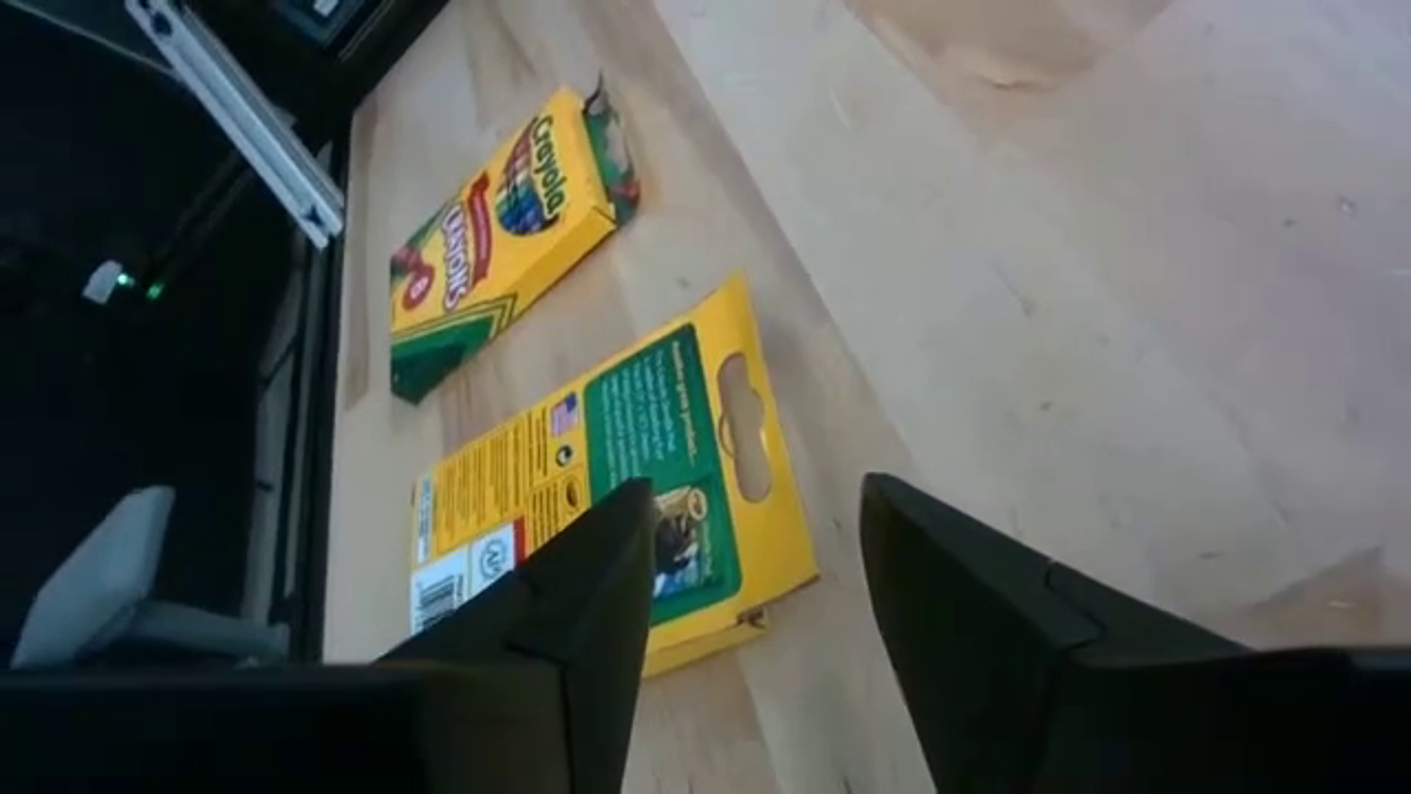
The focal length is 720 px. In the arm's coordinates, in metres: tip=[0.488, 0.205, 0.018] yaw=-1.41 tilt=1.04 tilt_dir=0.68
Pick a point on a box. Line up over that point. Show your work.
Box: at (545, 199)
Going straight down, the gripper lands at: (825, 533)
Gap right in the image ≈ -0.084 m
Gap up in the image ≈ 0.118 m
Image right, in the arm's axes = (cos(yaw), sin(yaw)) = (cos(-1.41), sin(-1.41)) = (0.160, -0.987)
Image up, in the arm's axes = (-sin(yaw), cos(yaw)) = (0.987, 0.160)
Move = gap right × image right + gap up × image up = -0.084 × (0.160, -0.987) + 0.118 × (0.987, 0.160) = (0.103, 0.102) m
Goal = tip + move = (0.488, 0.205) + (0.103, 0.102) = (0.591, 0.307) m
Length of the move = √(0.103² + 0.102²) = 0.145 m
Lined up already (within 0.02 m)? 0.145 ≥ 0.02, so no
